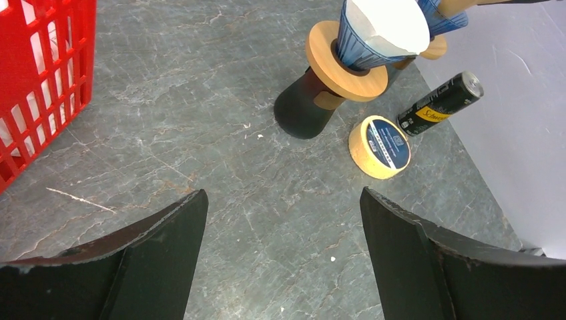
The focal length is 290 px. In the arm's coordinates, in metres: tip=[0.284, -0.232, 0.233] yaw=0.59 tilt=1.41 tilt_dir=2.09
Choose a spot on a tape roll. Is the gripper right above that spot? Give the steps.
Tape roll: at (380, 150)
Where the gripper would land: (202, 264)
Offset right in the picture ≈ 0.251 m
Offset up in the picture ≈ 0.190 m
Picture right, in the arm's axes = (cos(yaw), sin(yaw)) = (cos(0.59), sin(0.59)) = (0.831, 0.556)
Picture up, in the arm's axes = (-sin(yaw), cos(yaw)) = (-0.556, 0.831)
Move = offset right * picture right + offset up * picture up = 0.251 * (0.831, 0.556) + 0.190 * (-0.556, 0.831) = (0.103, 0.297) m
New position = tip + move = (0.284, -0.232) + (0.103, 0.297) = (0.387, 0.065) m
Distance to move = sqrt(0.103^2 + 0.297^2) = 0.314 m
Lined up (within 0.02 m)? 0.314 >= 0.02, so no
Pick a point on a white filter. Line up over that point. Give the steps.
White filter: at (388, 21)
Where the gripper would land: (202, 264)
Offset right in the picture ≈ 0.108 m
Offset up in the picture ≈ 0.203 m
Picture right, in the arm's axes = (cos(yaw), sin(yaw)) = (cos(0.59), sin(0.59)) = (0.831, 0.556)
Picture up, in the arm's axes = (-sin(yaw), cos(yaw)) = (-0.556, 0.831)
Move = offset right * picture right + offset up * picture up = 0.108 * (0.831, 0.556) + 0.203 * (-0.556, 0.831) = (-0.023, 0.229) m
New position = tip + move = (0.284, -0.232) + (-0.023, 0.229) = (0.261, -0.003) m
Distance to move = sqrt((-0.023)^2 + 0.229^2) = 0.230 m
Lined up already (within 0.02 m)? 0.230 >= 0.02, so no
